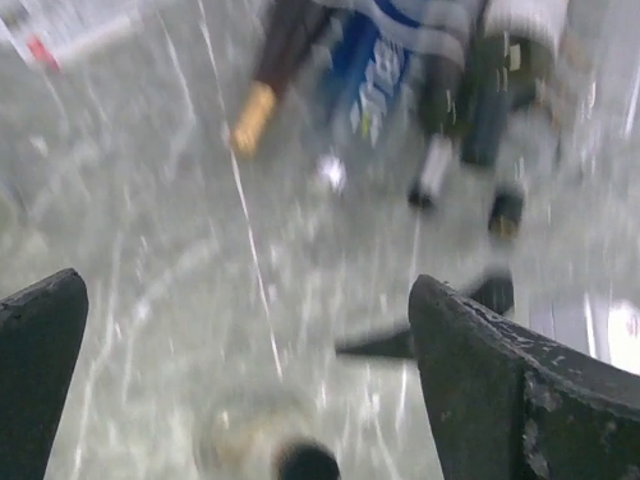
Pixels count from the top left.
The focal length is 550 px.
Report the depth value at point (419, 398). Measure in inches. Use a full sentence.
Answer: The image puts point (419, 398) at a depth of 21.4 inches.
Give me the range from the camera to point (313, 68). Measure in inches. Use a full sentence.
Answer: Point (313, 68) appears at a camera distance of 23.3 inches.
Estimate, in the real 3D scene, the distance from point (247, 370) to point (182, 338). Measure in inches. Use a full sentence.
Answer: The direct distance between point (247, 370) and point (182, 338) works out to 2.6 inches.
